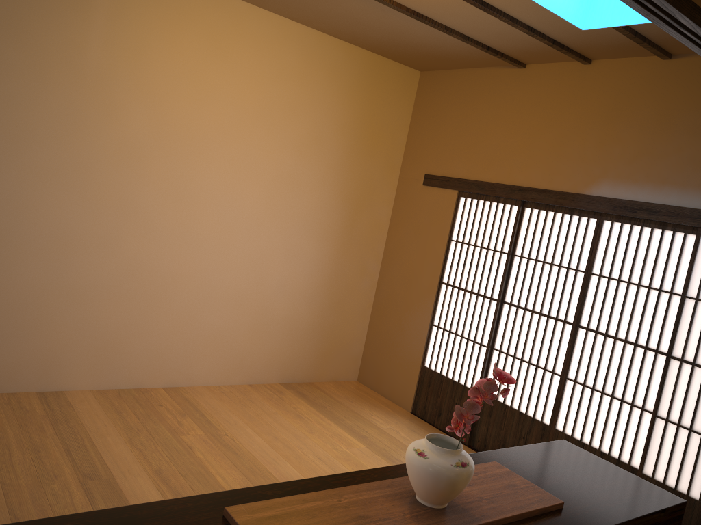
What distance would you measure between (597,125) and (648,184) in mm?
590

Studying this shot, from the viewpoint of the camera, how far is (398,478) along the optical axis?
1.76 m

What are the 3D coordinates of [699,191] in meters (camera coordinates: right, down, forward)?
(2.11, -0.33, 3.67)

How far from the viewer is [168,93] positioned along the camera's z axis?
440cm

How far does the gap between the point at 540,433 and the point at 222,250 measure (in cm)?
279

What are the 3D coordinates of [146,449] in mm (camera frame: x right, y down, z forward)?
(-1254, 1257, 3723)

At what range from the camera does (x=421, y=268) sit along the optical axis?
5467 millimetres

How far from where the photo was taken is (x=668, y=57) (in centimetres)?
387

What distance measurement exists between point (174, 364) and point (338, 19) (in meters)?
2.97

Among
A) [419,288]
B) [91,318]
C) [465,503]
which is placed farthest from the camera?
[419,288]

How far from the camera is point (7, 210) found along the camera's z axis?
12.9 ft

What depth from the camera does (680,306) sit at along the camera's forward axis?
3698 millimetres

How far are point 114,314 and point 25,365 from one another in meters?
0.66

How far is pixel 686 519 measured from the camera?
11.6 feet

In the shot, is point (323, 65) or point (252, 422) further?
point (323, 65)

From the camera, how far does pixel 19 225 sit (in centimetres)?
399

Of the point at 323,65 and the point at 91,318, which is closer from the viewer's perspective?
the point at 91,318

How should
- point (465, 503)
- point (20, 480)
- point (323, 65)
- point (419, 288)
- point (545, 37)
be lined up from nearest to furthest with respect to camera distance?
point (465, 503) → point (20, 480) → point (545, 37) → point (323, 65) → point (419, 288)

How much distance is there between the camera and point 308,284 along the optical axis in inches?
214

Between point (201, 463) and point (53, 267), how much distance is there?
1.70m

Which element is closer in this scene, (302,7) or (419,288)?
(302,7)

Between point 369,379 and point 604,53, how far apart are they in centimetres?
349

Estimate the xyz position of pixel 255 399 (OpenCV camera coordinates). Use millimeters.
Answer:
(-771, 1258, 4932)
